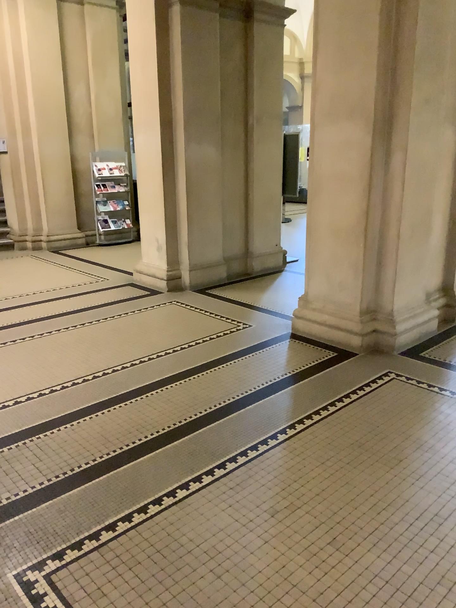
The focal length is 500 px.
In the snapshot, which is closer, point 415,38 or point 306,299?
point 415,38

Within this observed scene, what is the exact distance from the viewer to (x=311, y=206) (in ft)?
13.9

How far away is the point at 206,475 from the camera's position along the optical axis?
2.49m

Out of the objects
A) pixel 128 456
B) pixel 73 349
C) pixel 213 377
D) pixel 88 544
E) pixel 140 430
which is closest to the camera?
pixel 88 544

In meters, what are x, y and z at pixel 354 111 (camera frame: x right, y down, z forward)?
(0.95, -1.39, 3.78)

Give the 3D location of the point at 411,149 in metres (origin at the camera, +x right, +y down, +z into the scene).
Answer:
(1.41, -1.13, 3.88)

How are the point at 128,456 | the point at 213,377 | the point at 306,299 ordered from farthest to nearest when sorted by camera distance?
the point at 306,299 > the point at 213,377 > the point at 128,456

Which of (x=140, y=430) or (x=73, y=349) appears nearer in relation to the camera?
(x=140, y=430)

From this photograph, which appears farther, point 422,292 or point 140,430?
point 422,292

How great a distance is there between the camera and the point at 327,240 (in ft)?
13.5

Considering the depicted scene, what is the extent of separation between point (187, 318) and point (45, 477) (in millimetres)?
2547

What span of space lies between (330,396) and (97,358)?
1820 mm

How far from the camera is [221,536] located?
2084 mm

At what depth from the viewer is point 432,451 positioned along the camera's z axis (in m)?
2.66

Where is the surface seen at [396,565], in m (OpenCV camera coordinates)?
(0.65, 1.03, 1.94)

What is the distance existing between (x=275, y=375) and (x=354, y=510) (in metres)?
1.48

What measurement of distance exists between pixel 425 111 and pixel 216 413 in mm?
2740

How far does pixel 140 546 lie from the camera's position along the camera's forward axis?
6.68ft

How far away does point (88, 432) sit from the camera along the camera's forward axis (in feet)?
9.50

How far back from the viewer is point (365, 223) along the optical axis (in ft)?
13.1

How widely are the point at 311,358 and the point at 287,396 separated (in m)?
0.69

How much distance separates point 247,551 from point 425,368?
227cm

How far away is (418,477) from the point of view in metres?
2.45
